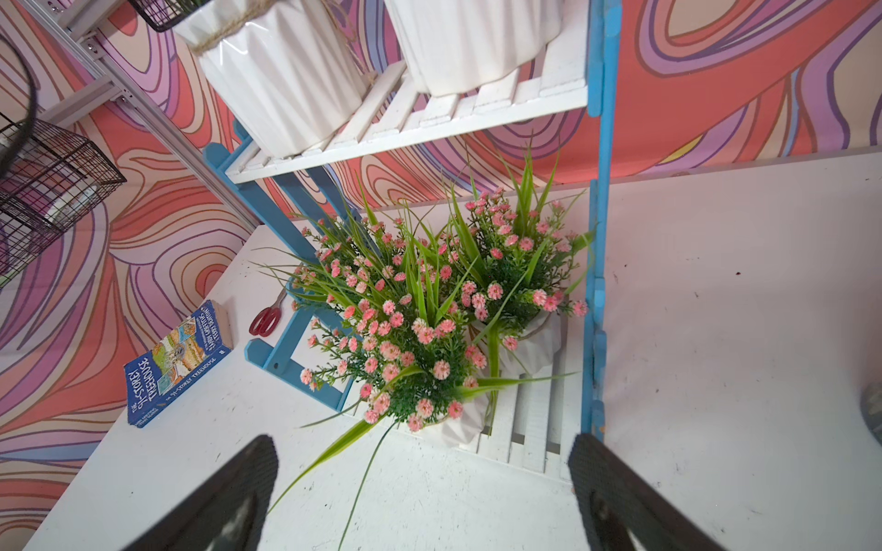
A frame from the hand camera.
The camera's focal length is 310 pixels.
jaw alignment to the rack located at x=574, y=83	2.5 inches right and 3.9 inches up
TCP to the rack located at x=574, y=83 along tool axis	3.8 inches
